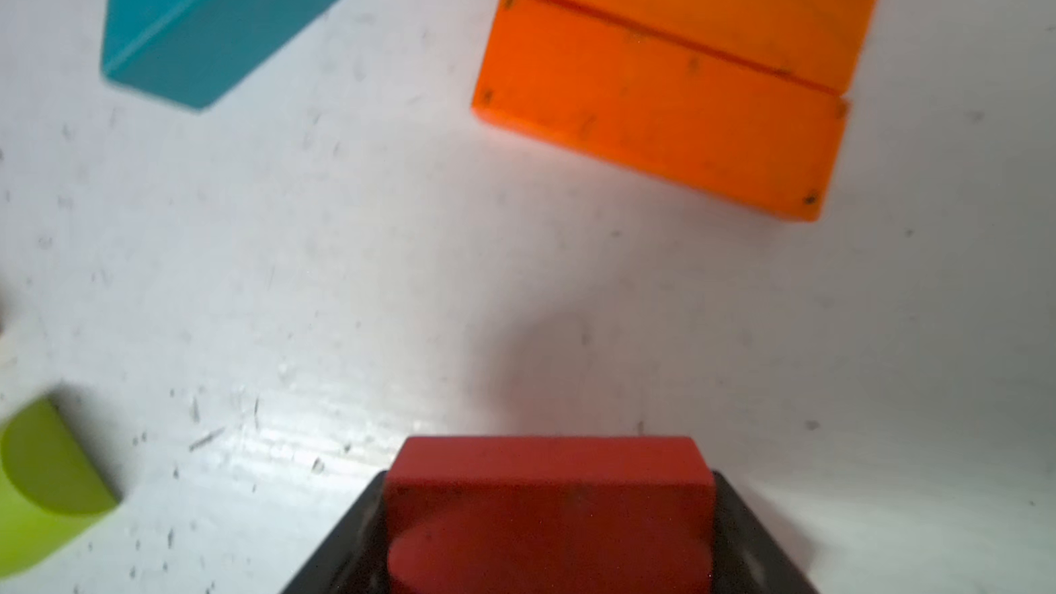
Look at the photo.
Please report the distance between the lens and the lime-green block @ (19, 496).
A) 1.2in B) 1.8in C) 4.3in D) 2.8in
C

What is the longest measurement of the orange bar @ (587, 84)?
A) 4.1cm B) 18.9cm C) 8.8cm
C

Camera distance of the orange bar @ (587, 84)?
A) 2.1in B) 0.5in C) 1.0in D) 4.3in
D

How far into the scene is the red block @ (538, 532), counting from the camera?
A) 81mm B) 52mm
A

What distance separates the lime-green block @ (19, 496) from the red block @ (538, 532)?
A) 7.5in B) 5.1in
B

